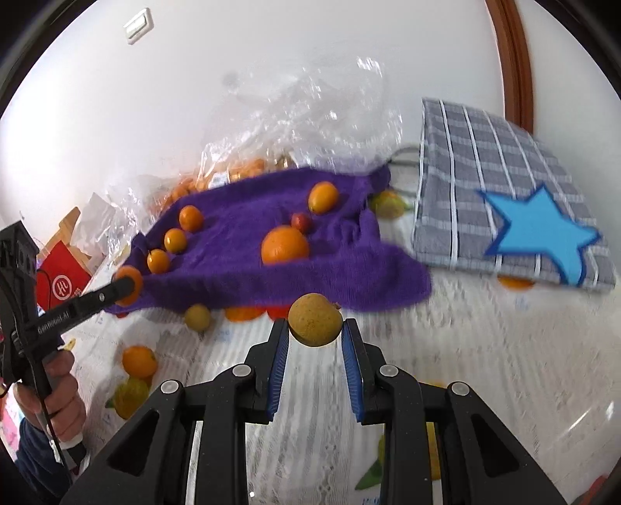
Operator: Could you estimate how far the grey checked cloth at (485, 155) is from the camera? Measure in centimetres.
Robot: 23.2
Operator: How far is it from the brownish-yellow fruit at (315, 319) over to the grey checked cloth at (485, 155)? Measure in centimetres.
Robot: 30.7
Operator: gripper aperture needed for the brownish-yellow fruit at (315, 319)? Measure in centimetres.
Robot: 2.7
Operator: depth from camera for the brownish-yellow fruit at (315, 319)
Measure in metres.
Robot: 0.110
